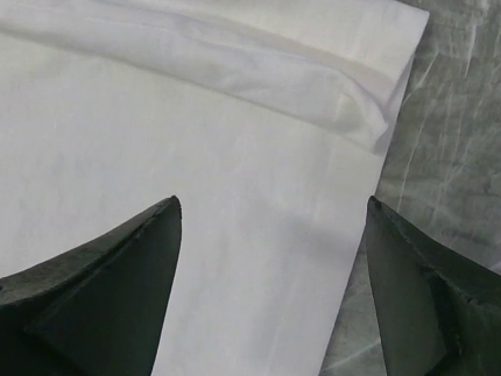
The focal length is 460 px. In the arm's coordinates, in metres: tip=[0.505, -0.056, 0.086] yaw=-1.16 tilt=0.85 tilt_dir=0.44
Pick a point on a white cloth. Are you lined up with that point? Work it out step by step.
White cloth: at (153, 110)
Where the gripper would land if lowered straight down: (281, 188)
Offset right in the image ≈ -0.062 m
Offset up in the image ≈ 0.037 m
Image right, in the arm's axes = (cos(yaw), sin(yaw)) = (cos(-1.16), sin(-1.16)) = (0.399, -0.917)
Image up, in the arm's axes = (-sin(yaw), cos(yaw)) = (0.917, 0.399)
Move = offset right * image right + offset up * image up = -0.062 * (0.399, -0.917) + 0.037 * (0.917, 0.399) = (0.009, 0.072) m
Goal = tip + move = (0.505, -0.056) + (0.009, 0.072) = (0.514, 0.016) m
Distance to move = sqrt(0.009^2 + 0.072^2) = 0.073 m
Lined up (within 0.02 m)? 0.073 >= 0.02, so no
